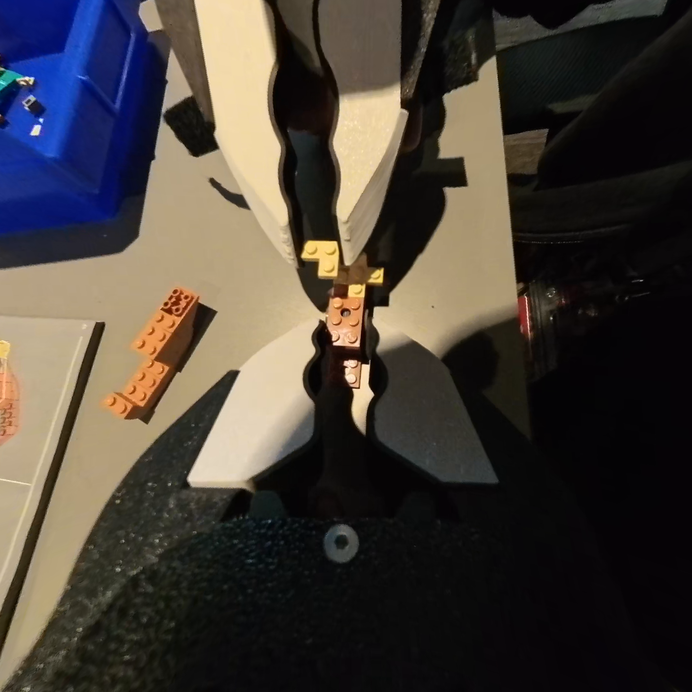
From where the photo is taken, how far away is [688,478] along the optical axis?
4.05 inches

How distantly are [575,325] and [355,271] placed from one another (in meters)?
0.117

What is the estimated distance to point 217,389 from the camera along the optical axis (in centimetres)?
8.6

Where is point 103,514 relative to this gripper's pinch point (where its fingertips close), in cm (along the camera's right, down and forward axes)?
(-4.6, 4.4, -8.6)

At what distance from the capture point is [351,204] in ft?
0.353

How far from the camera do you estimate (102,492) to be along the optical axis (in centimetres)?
15.3

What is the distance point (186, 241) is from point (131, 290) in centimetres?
4.6

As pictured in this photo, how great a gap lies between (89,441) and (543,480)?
21.1 cm

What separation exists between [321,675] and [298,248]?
119mm

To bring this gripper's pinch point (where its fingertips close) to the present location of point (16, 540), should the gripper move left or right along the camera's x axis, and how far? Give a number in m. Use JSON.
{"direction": "left", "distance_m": 0.166}

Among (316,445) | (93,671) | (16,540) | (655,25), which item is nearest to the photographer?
(93,671)

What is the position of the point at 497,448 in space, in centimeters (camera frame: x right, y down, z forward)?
(3.7, 2.5, 7.0)

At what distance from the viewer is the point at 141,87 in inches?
8.98

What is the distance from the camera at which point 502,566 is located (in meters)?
0.047

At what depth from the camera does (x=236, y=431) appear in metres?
0.073

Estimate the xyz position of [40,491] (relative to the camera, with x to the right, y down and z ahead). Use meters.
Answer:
(-0.161, 0.076, 0.153)

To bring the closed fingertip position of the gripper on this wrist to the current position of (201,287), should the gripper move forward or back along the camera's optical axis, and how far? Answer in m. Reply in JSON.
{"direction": "forward", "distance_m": 0.035}

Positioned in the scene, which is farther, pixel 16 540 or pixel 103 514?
pixel 16 540

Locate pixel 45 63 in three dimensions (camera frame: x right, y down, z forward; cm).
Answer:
(-26.5, -24.9, 25.7)

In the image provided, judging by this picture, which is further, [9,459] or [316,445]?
[9,459]

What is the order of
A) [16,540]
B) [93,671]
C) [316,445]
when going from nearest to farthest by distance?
1. [93,671]
2. [316,445]
3. [16,540]

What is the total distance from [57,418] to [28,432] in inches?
0.72

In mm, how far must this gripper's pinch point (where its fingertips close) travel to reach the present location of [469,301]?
67

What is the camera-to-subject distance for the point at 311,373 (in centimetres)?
9.8

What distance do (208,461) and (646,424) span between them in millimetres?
160

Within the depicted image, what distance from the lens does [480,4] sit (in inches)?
7.83

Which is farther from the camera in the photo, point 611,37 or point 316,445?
point 611,37
